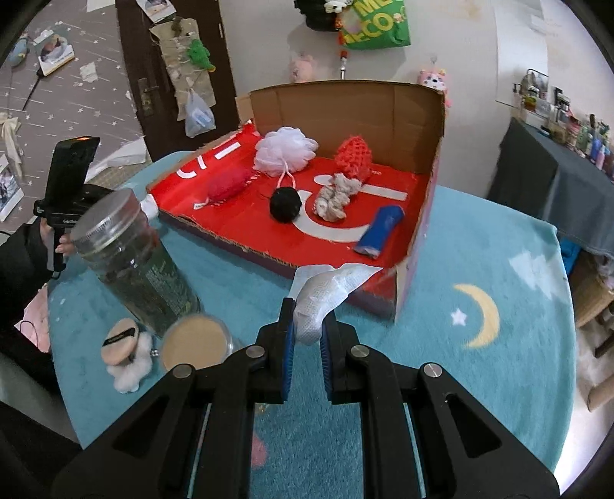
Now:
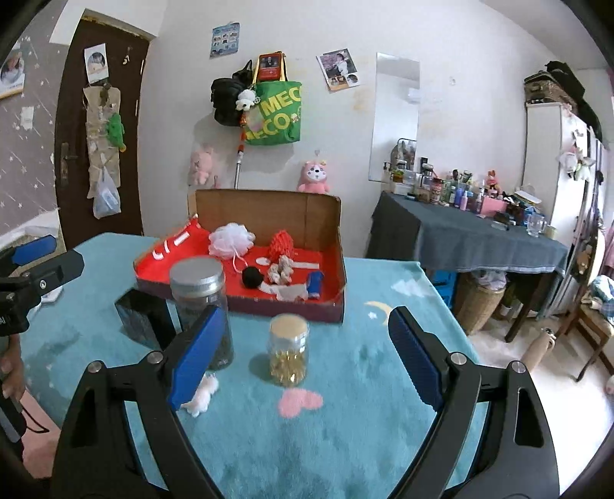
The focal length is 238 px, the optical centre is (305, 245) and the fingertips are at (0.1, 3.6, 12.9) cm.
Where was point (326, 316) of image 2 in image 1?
[363, 302]
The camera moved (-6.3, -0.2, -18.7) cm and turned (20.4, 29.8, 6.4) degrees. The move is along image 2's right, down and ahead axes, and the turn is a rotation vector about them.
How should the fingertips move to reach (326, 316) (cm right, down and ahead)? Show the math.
In image 1: (363, 302)
Lens distortion: small
Without the rotation = (363, 302) rotated by (-20.4, -29.8, -6.4) degrees = (247, 406)
Disparity in y = 406 − 316 = 90 px
Pixels from centre = 406 − 245 = 161 px
Depth = (focal length × move down − pixels from centre × move ahead) ÷ disparity = (238 × (-0.2) − 161 × (-18.7)) ÷ 90 = (-47.6 − (-3010.7)) ÷ 90 = 2963.1 ÷ 90 = 32.9 cm
Right of the camera ≈ 3.1 cm
Down from the camera ≈ 10.3 cm
From the fingertips = (right, down, depth) − fingertips = (3.1, 10.3, 32.9) − (0.1, 3.6, 12.9) = (3.0, 6.7, 20.0) cm
Is that point where the fingertips would close? no
